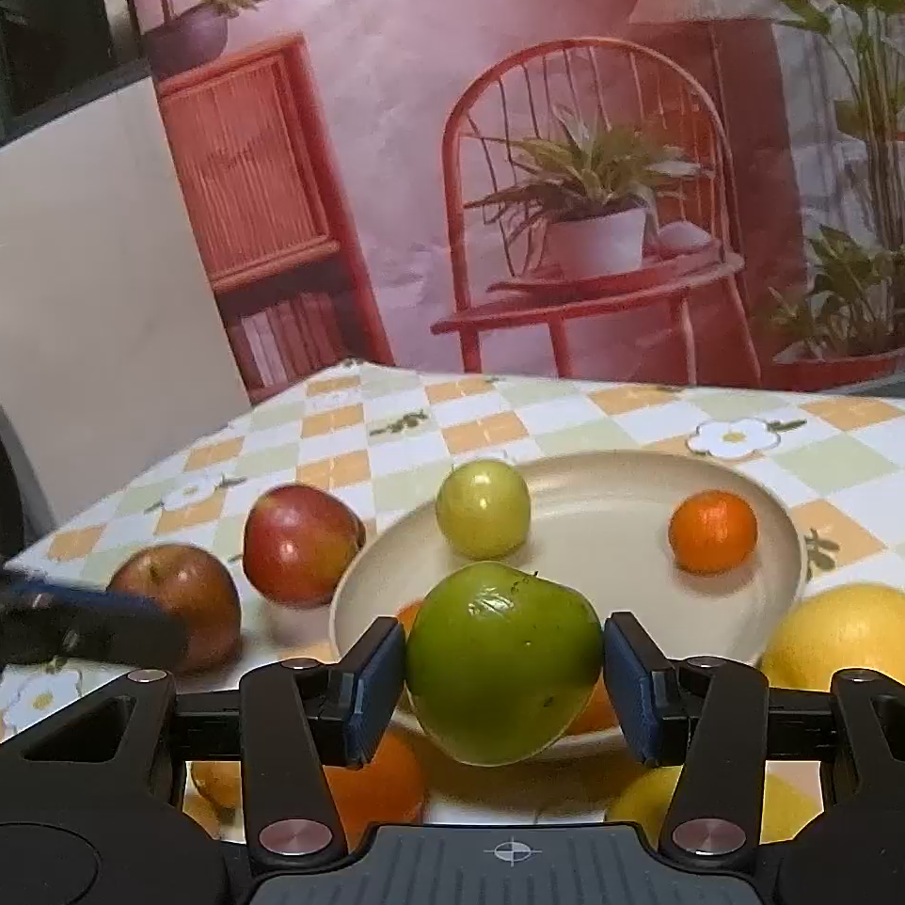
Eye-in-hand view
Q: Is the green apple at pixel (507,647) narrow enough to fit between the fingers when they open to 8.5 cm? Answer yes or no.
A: Yes
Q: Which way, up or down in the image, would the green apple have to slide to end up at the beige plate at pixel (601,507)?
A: up
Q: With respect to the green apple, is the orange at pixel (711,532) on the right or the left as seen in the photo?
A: right
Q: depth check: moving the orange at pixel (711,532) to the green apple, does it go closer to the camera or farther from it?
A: closer
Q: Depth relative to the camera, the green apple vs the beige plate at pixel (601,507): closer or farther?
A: closer
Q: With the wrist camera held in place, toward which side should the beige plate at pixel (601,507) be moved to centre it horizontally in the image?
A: left
